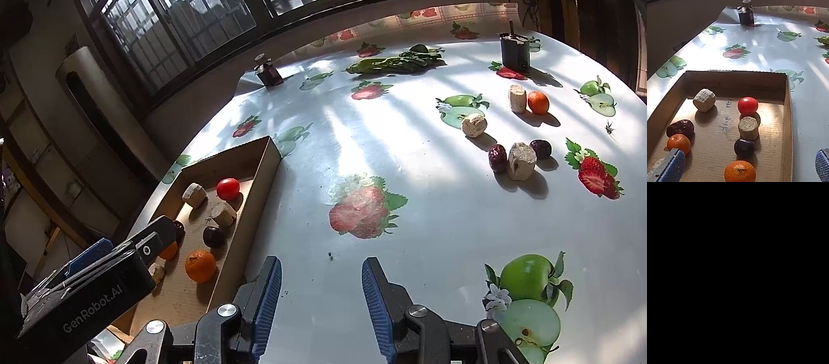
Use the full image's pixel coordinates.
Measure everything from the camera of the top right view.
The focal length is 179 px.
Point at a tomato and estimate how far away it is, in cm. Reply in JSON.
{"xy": [748, 105], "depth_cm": 27.2}
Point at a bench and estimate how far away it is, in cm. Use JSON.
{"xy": [821, 108], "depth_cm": 29.3}
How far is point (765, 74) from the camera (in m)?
0.317
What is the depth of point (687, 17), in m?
1.356
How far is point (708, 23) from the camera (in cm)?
136.7
